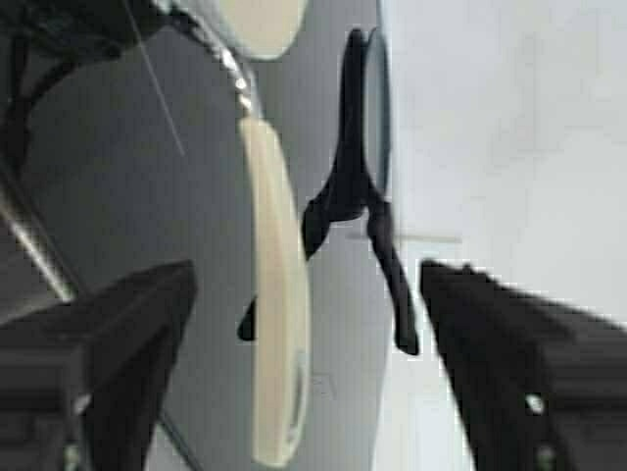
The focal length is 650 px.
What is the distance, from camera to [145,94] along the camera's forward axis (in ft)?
0.72

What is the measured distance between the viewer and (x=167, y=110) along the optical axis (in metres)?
0.23

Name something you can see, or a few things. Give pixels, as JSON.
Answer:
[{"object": "pale handle", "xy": [279, 335]}]

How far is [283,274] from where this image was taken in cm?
17.3
